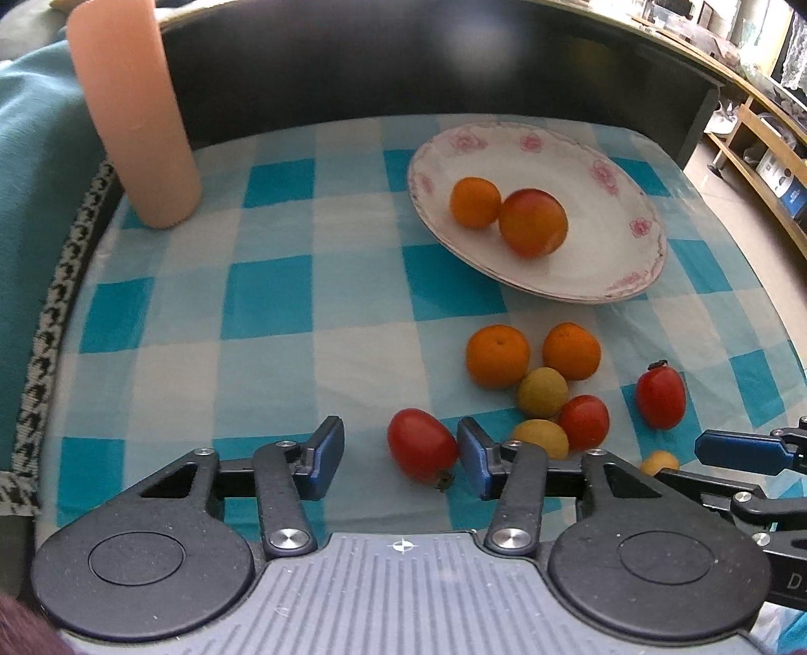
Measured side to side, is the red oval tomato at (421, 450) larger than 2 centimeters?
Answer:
Yes.
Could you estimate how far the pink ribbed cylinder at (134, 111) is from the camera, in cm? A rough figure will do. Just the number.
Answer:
15
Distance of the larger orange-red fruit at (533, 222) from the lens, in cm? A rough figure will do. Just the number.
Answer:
20
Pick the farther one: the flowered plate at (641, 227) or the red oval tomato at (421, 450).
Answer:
flowered plate
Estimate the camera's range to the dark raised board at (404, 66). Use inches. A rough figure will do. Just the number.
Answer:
10
